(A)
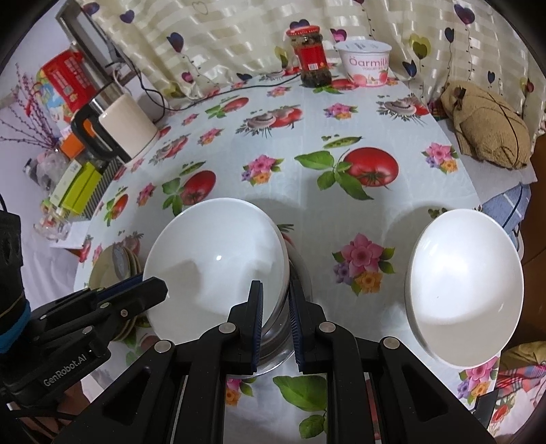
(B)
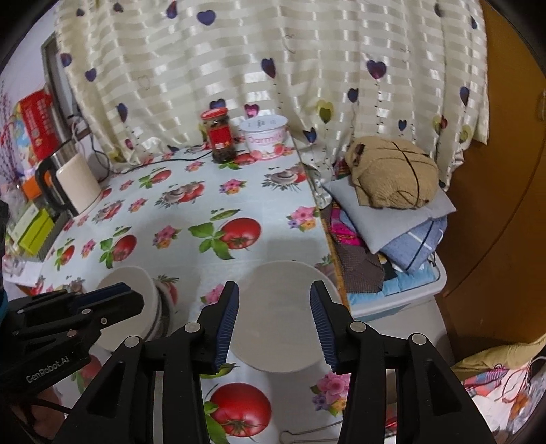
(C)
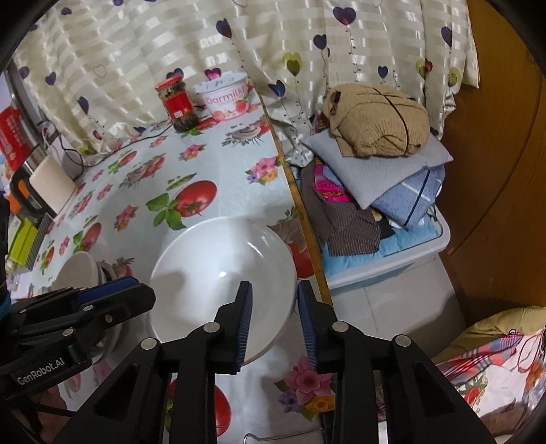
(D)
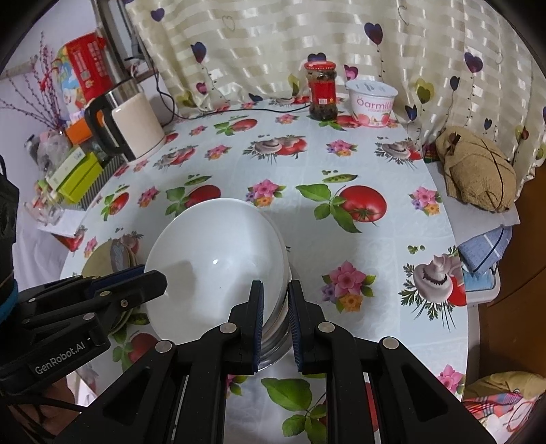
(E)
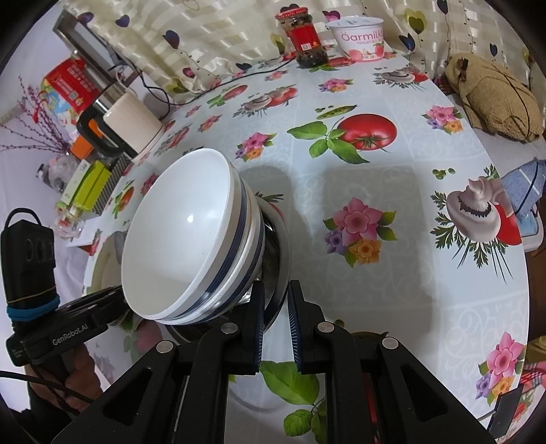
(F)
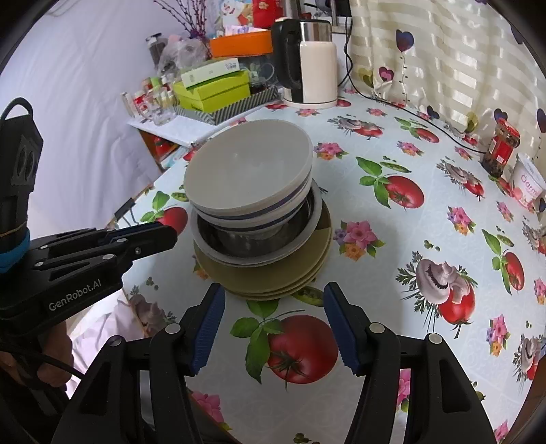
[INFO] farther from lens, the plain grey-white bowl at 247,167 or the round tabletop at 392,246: the round tabletop
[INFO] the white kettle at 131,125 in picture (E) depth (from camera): 41.0 cm
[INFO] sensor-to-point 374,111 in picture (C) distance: 37.6 cm
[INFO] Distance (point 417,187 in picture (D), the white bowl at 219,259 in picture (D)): 29.8 cm
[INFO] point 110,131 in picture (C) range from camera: 45.4 cm
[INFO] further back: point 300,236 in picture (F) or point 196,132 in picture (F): point 196,132 in picture (F)
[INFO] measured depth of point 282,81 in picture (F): 36.1 cm
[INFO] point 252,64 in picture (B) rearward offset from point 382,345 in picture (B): 37.3 cm
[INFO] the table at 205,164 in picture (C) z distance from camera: 31.5 cm
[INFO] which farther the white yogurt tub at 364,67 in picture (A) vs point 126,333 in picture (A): the white yogurt tub at 364,67 in picture (A)
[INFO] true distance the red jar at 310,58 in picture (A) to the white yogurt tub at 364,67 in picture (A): 10.4 cm
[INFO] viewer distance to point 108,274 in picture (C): 17.8 cm
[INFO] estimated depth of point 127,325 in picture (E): 22.3 cm
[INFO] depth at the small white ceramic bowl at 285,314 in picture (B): 18.1 cm
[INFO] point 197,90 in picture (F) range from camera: 40.2 cm
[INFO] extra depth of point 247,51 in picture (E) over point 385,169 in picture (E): 23.5 cm
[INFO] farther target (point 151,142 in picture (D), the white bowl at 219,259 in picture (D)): point 151,142 in picture (D)
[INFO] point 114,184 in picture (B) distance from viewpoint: 55.4 cm
